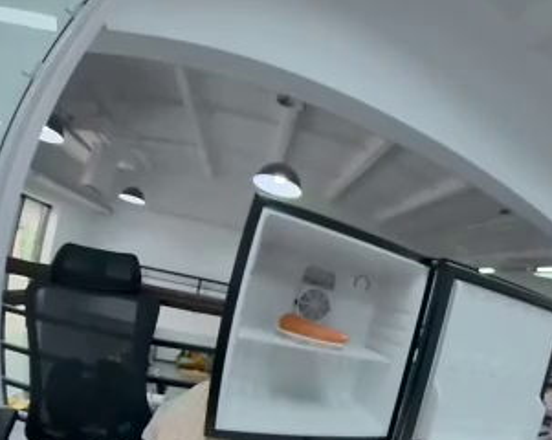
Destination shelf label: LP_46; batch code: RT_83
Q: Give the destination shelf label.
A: The destination shelf label is LP_46.
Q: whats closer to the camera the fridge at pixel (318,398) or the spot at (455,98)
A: the fridge at pixel (318,398)
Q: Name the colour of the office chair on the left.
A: Black
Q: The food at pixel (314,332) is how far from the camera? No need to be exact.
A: 22 in
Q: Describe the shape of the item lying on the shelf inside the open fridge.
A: It is long and rounded, like a sausage or a carrot.
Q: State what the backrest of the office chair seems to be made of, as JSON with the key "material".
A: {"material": "mesh"}
